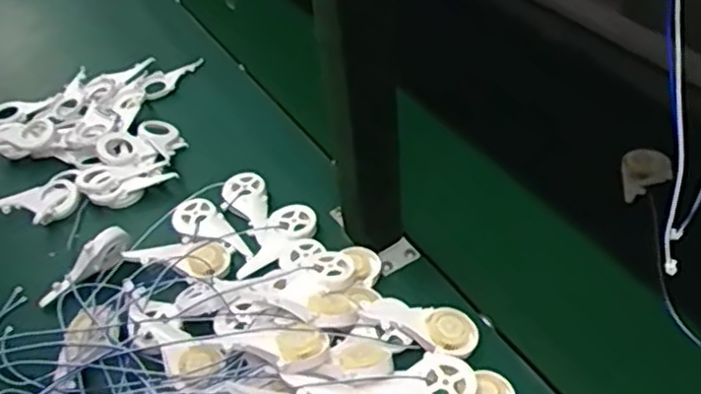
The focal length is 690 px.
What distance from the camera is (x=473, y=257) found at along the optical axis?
86.6 centimetres

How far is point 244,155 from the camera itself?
74.1 cm

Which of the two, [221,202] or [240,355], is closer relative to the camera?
[240,355]

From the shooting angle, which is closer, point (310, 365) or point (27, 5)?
point (310, 365)

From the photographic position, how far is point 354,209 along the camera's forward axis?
2.023ft

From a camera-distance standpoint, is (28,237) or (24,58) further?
(24,58)

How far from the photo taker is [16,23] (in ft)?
3.344

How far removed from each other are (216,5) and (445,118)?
1.492 feet

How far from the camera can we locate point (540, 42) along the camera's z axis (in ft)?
2.565

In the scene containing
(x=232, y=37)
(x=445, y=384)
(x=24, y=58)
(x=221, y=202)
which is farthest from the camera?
(x=232, y=37)

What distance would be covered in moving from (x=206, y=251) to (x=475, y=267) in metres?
0.381

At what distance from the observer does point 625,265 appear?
0.817 m

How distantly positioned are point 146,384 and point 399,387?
192 mm

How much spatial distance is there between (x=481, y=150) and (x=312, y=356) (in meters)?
0.423

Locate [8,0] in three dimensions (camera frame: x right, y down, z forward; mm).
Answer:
(-534, -307, 1070)

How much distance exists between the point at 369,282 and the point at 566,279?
1.143 ft

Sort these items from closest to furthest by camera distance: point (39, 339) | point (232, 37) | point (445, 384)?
point (445, 384) → point (39, 339) → point (232, 37)

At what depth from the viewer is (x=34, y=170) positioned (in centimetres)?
74.0

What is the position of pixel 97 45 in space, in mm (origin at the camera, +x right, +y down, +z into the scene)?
(-353, -211, 957)

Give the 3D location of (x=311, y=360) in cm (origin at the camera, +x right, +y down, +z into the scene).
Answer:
(-2.8, 11.9, 50.0)

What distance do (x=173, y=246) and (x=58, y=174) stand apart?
179 mm

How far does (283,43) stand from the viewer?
1.087m

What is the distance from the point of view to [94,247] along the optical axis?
608mm
